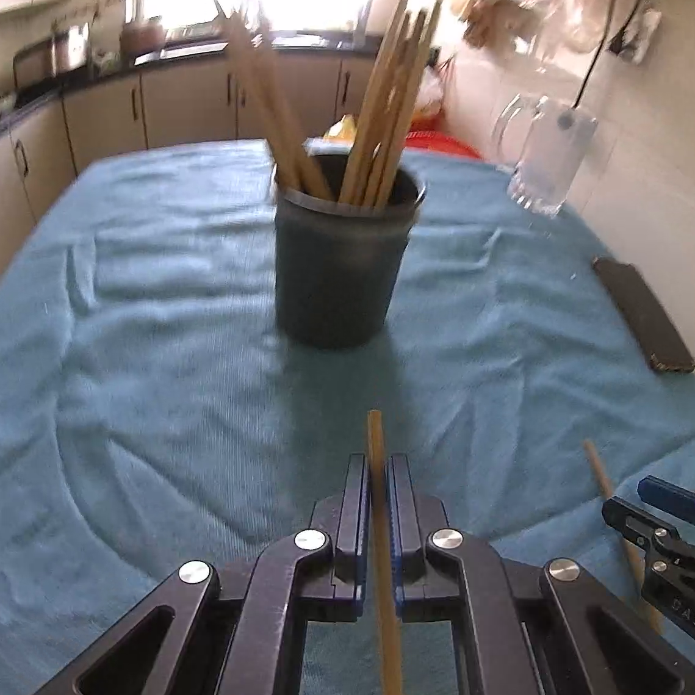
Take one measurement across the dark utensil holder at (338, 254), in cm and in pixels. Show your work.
Physical size ≈ 6.8 cm
Edge pixels: (276, 258), (401, 257)
Size in pixels = sqrt((401 - 276)^2 + (258 - 257)^2) = 125 px
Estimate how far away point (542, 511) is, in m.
0.19
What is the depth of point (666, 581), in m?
0.10
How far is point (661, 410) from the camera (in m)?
0.26
